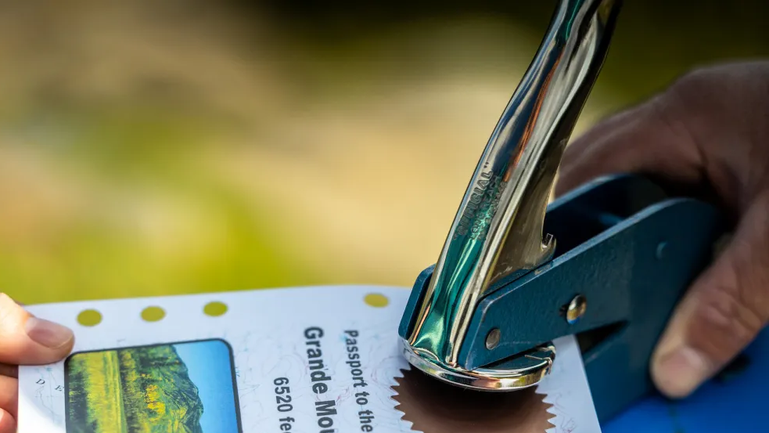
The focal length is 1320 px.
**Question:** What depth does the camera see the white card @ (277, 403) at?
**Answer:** roughly 39.9 centimeters

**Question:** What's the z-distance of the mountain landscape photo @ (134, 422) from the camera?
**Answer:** roughly 39.6 centimeters

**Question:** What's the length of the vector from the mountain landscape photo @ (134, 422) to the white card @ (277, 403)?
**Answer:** roughly 4.3 centimeters

